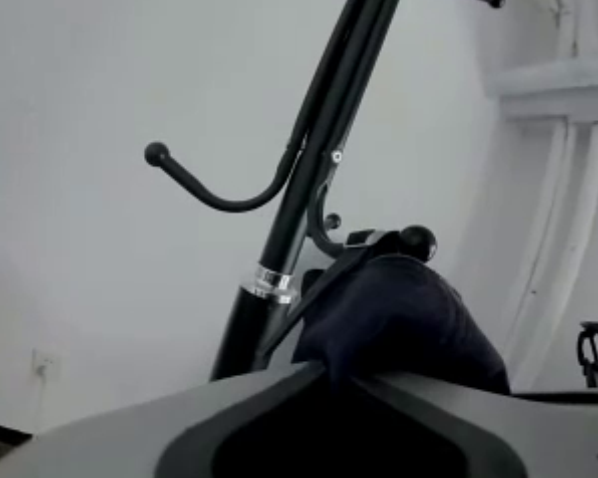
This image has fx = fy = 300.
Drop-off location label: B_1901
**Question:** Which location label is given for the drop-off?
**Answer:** B_1901

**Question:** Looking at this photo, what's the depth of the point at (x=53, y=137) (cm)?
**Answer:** 64

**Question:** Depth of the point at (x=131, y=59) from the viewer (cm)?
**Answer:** 67

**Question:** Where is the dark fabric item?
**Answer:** Hanging on a hook of the rack

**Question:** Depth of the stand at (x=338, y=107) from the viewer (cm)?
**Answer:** 24

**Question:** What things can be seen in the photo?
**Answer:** A rack with curved hooks, a dark fabric item, a wall with an outlet, white framework, and part of the gripper.

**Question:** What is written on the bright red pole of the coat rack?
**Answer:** The pole is black, and no writing is visible on it.

